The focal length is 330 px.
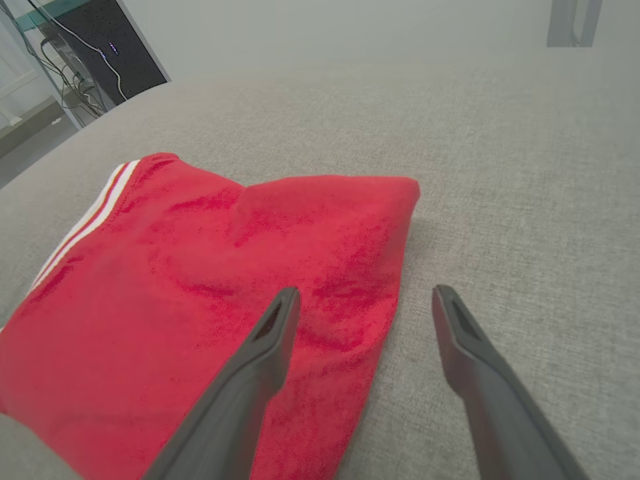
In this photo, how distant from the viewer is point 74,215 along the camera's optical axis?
309 millimetres

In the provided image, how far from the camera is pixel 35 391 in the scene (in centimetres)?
14.2

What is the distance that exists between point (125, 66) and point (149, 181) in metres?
1.421

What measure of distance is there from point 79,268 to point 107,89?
1.459 metres

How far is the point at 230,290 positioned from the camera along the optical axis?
138mm

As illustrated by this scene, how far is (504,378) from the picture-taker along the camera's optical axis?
0.069 m

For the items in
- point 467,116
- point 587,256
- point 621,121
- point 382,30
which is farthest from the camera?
point 382,30

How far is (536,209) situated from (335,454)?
0.134 m

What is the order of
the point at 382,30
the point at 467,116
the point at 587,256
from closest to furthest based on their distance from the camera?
1. the point at 587,256
2. the point at 467,116
3. the point at 382,30

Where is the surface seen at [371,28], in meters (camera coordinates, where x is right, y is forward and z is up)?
(0.096, 0.630, 0.395)

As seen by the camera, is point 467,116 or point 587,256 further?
point 467,116

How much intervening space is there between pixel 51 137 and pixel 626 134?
2.119 m

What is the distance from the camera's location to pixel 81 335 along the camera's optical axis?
153mm

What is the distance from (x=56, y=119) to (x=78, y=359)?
218.5 centimetres

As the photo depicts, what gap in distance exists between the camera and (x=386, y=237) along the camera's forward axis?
0.127 metres

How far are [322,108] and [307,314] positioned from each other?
0.720 feet

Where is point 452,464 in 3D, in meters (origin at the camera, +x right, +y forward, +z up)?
(0.042, 0.096, -0.073)

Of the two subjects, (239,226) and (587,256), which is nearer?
(587,256)

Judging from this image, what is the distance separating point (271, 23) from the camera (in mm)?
733

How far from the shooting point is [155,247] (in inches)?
6.85

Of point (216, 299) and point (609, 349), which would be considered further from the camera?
point (216, 299)

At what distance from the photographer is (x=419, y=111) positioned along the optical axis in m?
0.232

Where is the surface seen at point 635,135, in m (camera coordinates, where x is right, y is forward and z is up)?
(0.164, 0.152, 0.056)
